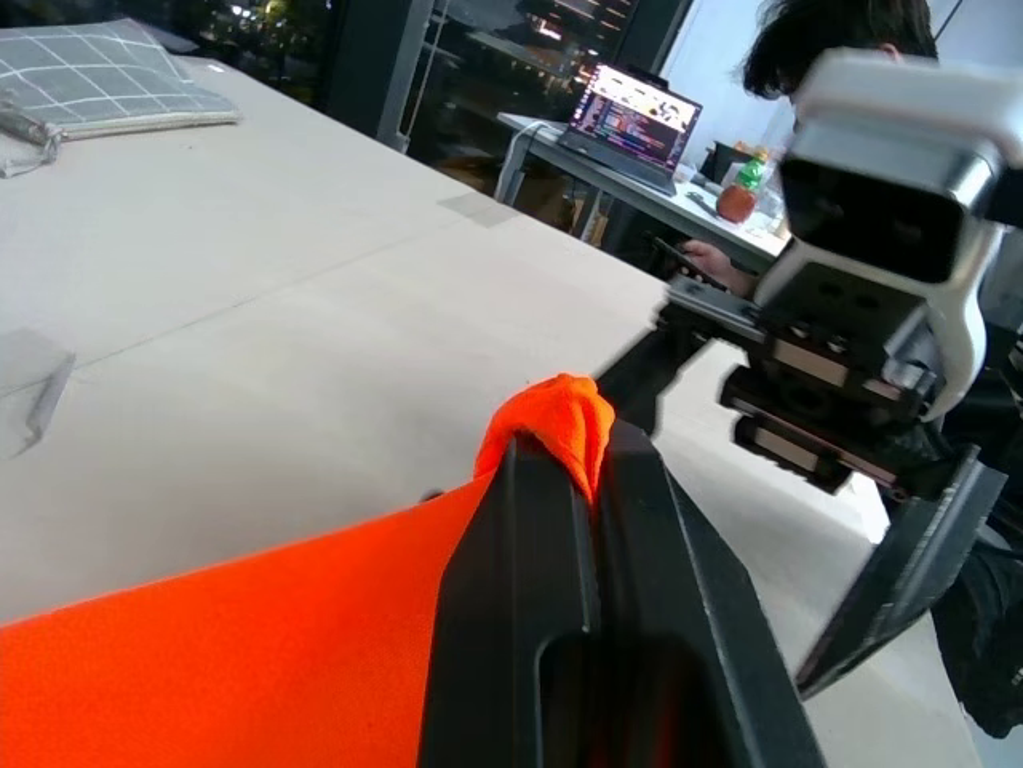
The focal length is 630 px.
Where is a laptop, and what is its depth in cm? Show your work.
Pixel: (656, 128)
Edges: (579, 102), (683, 149)
Span in the image = sqrt((683 - 579)^2 + (149 - 102)^2) = 114 px
Real span ≈ 28.8 cm
Distance from the camera = focal length * real span / span in the image = 630 * 28.8 / 114 = 159.2 cm
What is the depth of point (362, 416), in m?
0.288
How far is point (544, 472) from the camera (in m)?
0.075
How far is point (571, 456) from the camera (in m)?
0.076
